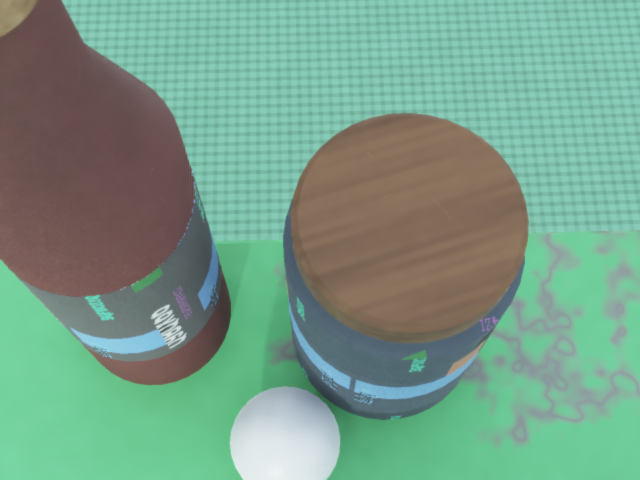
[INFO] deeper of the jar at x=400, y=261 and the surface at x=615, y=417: the surface at x=615, y=417
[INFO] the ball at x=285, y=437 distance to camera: 12.2 in
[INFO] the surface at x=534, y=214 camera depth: 48.8 in
